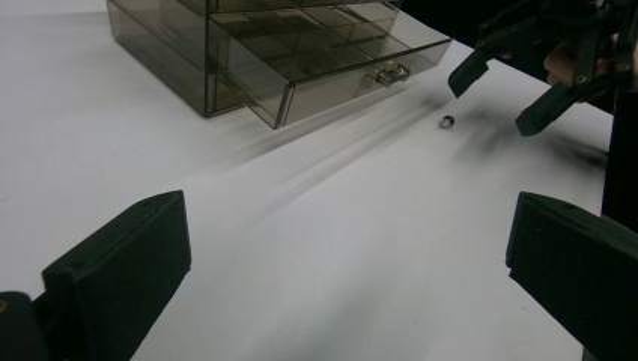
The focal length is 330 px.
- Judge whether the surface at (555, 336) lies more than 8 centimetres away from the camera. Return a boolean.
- True
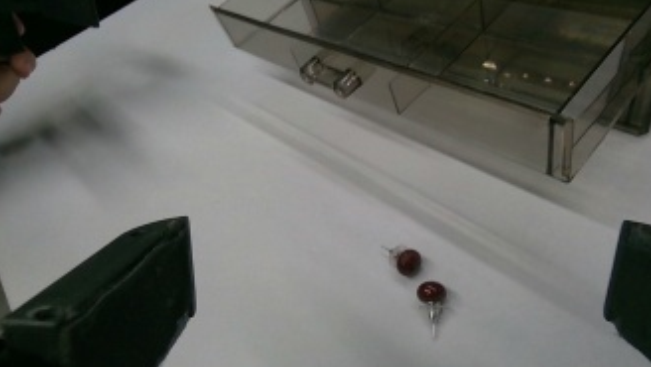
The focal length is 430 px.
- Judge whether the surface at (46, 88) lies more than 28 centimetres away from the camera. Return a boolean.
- True
